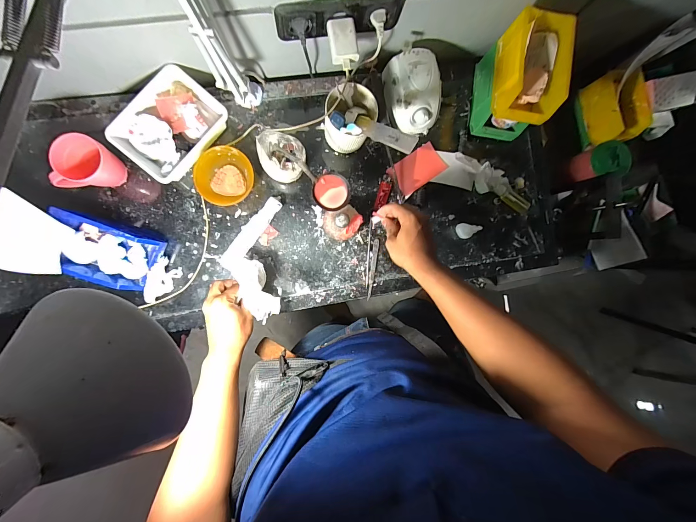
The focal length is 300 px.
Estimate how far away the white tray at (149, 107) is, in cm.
59.8
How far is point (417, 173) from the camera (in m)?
0.667
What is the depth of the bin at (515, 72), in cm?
57.6
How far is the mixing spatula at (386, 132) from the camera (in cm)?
51.5
